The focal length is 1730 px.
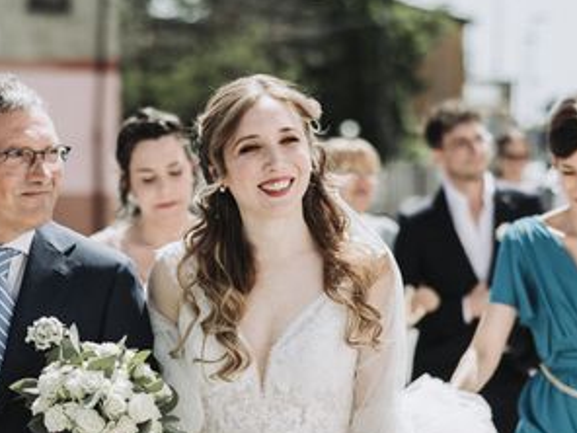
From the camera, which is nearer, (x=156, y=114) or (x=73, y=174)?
(x=156, y=114)

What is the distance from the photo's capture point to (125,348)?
370 cm

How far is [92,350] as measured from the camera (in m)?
3.48

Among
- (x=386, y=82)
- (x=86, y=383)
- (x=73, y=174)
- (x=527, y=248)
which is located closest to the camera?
(x=86, y=383)

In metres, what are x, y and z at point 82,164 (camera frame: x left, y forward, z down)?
(4.85, 40.65, -1.22)

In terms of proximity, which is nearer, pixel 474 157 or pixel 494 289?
pixel 494 289

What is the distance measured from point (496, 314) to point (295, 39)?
56.5m

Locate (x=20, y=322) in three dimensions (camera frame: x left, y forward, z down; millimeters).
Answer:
(561, 3604, 223)

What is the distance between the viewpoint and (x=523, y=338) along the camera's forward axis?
655 cm

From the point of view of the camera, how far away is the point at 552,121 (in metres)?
5.66

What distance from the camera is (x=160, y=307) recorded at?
4.04m

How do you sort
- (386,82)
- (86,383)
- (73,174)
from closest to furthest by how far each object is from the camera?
(86,383) → (73,174) → (386,82)

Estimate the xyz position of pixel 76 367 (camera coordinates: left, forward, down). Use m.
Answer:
(0.42, 3.42, 0.30)

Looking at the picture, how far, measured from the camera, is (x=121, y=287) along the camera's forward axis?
372cm

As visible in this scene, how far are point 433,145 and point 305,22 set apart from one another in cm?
5581

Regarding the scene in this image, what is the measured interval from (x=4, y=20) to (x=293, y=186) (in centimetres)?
3862

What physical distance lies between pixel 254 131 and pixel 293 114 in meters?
0.11

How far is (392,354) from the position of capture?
3988mm

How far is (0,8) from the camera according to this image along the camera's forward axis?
137 ft

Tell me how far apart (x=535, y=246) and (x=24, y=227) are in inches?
96.4

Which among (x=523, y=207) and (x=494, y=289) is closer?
(x=494, y=289)

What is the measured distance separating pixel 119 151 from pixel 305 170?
2.35 metres

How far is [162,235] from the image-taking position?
238 inches
